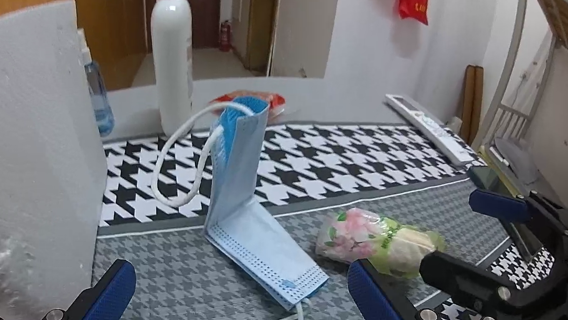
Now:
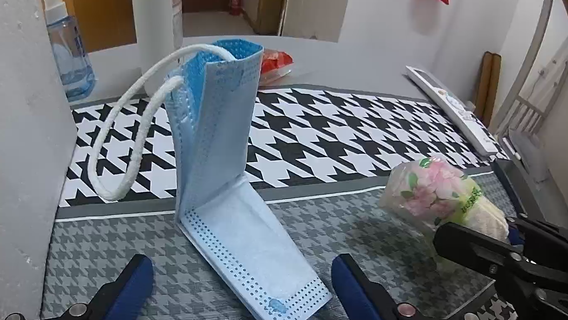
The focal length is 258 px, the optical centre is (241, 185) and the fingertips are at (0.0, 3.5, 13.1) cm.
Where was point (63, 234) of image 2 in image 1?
[106, 248]
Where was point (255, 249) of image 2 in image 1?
[267, 247]
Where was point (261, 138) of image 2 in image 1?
[264, 168]
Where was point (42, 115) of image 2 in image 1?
[87, 149]
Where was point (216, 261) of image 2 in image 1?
[240, 259]
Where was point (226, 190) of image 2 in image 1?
[241, 208]
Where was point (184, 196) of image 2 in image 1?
[212, 214]
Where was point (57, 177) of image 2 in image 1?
[97, 202]
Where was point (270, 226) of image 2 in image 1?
[277, 232]
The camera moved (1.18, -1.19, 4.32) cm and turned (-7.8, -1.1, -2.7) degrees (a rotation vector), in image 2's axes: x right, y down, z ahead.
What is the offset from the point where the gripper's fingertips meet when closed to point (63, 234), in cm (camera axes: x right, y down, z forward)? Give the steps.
Same point in image 1: (106, 248)
Lens distortion: too large to triangulate
Estimated depth ~ 12.7 cm
Right of the camera ~ -10.8 cm
Down from the camera ~ 3.0 cm
Offset = (right, down, depth) - fingertips = (-10.8, 3.0, 12.7) - (0.0, 3.5, 13.1) = (-10.8, -0.5, -0.4) cm
If I closed now, would that point be between the fingertips? no
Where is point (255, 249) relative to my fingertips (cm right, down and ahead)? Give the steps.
Same point in image 1: (267, 247)
Lens distortion: small
Without the rotation = (267, 247) rotated by (7.8, 1.1, 2.7) degrees = (269, 212)
Shift in y = 212 - 249 = -37 px
Pixels from centre = 212 - 185 = 27 px
Depth = (focal length * move down - pixels from centre * move ahead) / shift = (258 * (-1.19) - 27 * 4.32) / (-37) = (-307.02 - 116.64) / (-37) = -423.66 / (-37) = 11.5 cm
Right of the camera = (x - centre x) * depth / focal length = (255 - 241) * 11.5 / 258 = 0.6 cm
Down from the camera = (y - centre y) * depth / focal length = (249 - 185) * 11.5 / 258 = 2.9 cm
Offset = (right, down, depth) - fingertips = (0.6, 2.9, 11.5) - (0.0, 3.5, 13.1) = (0.6, -0.6, -1.6) cm
If I closed now, would that point be between the fingertips? yes
